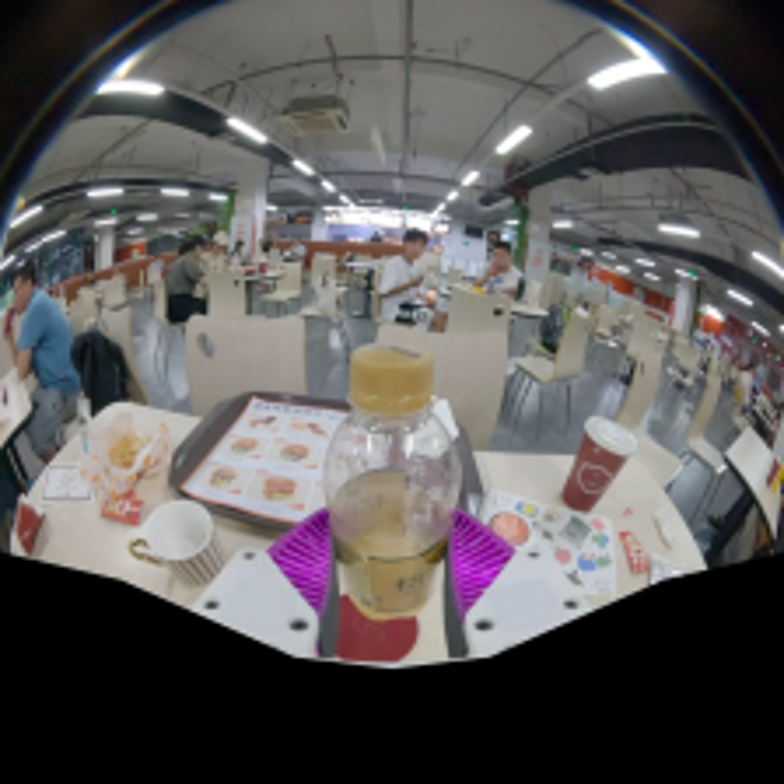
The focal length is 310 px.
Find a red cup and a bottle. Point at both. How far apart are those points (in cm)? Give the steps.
Red cup: pixel (607, 449), depth ≈ 31.7 cm
Bottle: pixel (393, 474), depth ≈ 9.1 cm
Difference in the image plane ≈ 27.9 cm
Depth difference = 31.7 − 9.1 = 22.6 cm
Total distance = √(difference in the image plane² + depth difference²) = √(27.9² + 22.6²) = 35.9 cm
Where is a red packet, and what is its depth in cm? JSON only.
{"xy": [631, 540], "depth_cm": 29.9}
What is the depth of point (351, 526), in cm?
9.7
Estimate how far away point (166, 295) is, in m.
1.90
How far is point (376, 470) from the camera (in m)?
0.09
